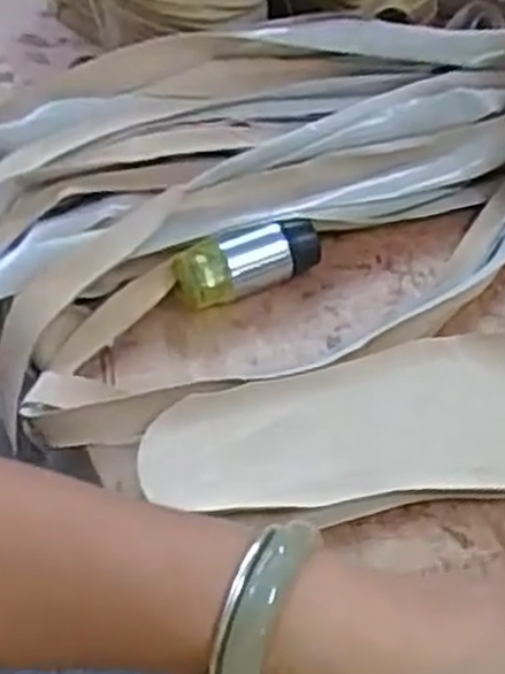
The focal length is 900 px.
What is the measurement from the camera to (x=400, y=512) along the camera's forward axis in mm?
403

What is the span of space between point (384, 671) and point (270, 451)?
6.44 inches

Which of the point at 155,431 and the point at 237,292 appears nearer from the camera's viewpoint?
the point at 155,431

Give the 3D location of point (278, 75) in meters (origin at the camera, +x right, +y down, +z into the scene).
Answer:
(0.018, -0.161, 0.590)

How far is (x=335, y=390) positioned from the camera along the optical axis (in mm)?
447

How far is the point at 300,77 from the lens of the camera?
585mm

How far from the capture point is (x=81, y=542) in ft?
1.00

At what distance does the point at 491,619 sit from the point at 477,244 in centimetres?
29.8

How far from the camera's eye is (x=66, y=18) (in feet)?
2.49

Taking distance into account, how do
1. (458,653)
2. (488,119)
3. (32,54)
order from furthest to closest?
(32,54) → (488,119) → (458,653)

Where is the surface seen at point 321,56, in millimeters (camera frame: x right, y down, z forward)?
(45, -172, 586)

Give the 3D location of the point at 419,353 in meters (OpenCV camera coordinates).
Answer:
(0.086, 0.009, 0.458)

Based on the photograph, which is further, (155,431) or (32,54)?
(32,54)

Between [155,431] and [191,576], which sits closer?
[191,576]

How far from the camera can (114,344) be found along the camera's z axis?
492mm

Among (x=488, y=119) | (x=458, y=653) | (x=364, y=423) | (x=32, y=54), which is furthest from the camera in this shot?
(x=32, y=54)

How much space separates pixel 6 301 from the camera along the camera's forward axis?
1.651 feet

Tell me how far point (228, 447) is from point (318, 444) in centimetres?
4.3

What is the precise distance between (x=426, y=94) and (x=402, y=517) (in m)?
0.29

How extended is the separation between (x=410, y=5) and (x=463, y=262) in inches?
8.39

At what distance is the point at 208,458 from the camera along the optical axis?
42.1 cm

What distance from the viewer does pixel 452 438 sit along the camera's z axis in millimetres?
421

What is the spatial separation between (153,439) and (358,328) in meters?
0.14
